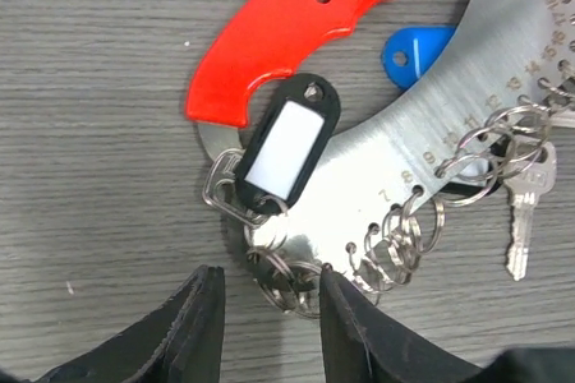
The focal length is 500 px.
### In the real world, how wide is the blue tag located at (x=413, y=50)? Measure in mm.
16 mm

